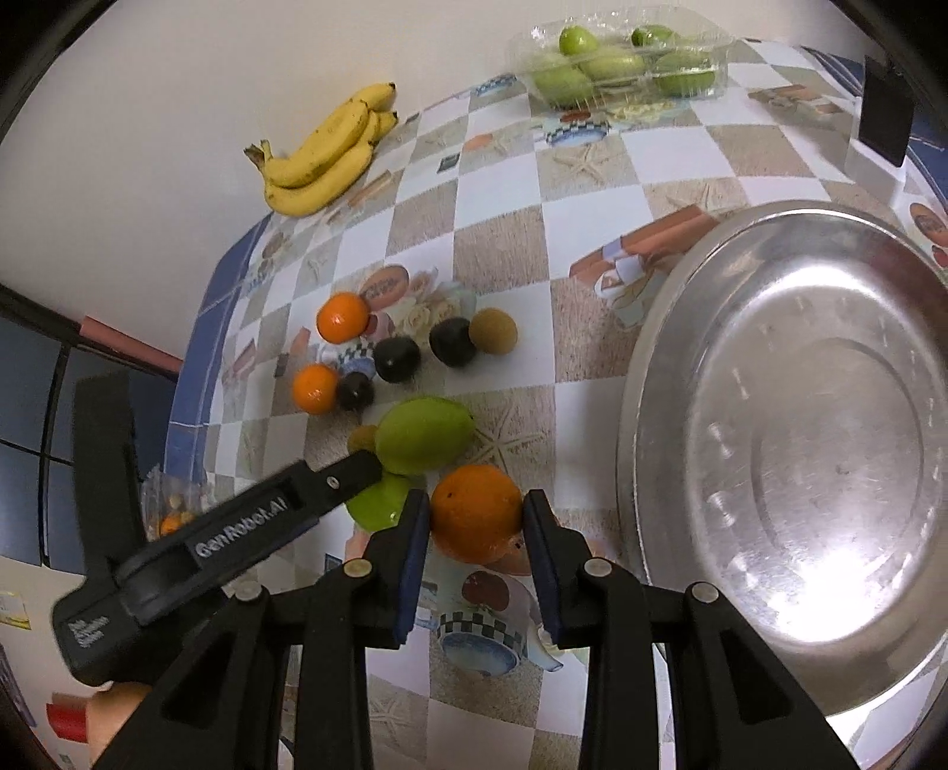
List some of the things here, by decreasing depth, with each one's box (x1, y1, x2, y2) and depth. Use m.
- yellow banana bunch: [264, 142, 373, 217]; 0.360 m
- black round fruit: [335, 371, 374, 410]; 0.229 m
- black round fruit: [373, 336, 421, 383]; 0.212 m
- black round fruit: [429, 317, 477, 368]; 0.194 m
- brown round fruit: [469, 308, 518, 355]; 0.180 m
- green fruit: [376, 396, 475, 476]; 0.175 m

